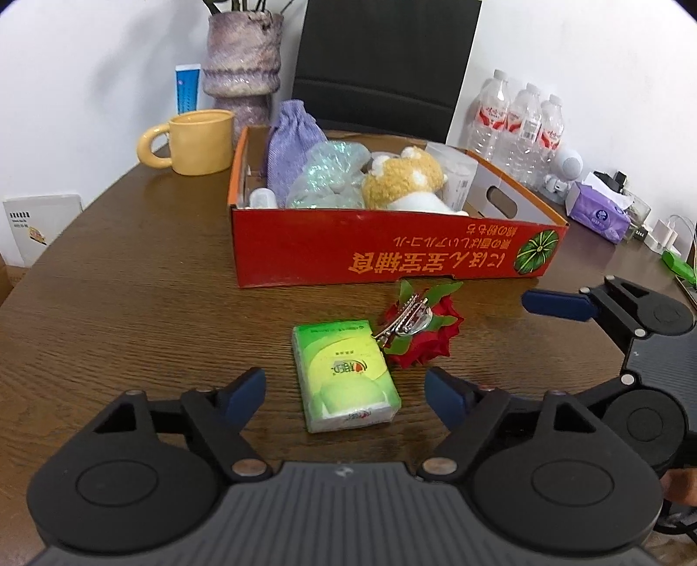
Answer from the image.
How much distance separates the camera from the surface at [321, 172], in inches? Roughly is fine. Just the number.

12

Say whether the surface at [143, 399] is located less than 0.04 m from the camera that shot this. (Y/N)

N

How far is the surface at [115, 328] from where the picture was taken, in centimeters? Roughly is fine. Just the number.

19

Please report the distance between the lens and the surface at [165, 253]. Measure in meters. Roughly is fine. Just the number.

0.26

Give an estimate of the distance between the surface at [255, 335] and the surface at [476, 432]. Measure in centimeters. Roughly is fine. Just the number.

17

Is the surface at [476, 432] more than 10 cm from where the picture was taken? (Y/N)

N

